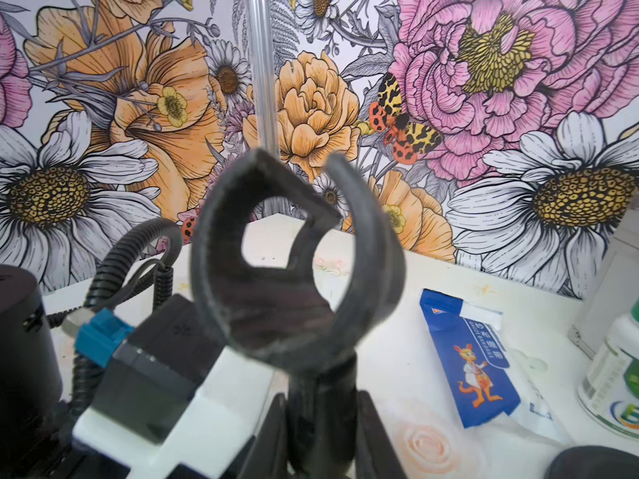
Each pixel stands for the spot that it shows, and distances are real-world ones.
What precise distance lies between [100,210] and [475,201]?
658mm

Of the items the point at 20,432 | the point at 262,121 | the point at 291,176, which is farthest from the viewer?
the point at 262,121

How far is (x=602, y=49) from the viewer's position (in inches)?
13.10

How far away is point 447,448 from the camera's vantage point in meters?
0.207

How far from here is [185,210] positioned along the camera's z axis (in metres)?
0.594

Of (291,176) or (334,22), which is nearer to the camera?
(291,176)

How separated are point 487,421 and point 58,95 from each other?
65.4cm

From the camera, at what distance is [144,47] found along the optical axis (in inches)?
19.06

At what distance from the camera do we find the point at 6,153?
1.255 ft

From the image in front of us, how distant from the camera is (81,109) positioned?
0.434 meters

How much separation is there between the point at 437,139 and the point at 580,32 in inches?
7.64

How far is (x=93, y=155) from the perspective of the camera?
0.456 metres

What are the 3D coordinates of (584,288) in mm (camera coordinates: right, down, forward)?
(413, 71, 414)

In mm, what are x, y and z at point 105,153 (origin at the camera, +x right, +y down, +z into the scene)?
(-368, -136, 467)

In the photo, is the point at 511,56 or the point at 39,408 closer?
the point at 39,408

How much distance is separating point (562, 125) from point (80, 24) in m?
0.711

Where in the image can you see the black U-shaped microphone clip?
[296, 265]

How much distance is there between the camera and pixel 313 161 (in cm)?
66.8
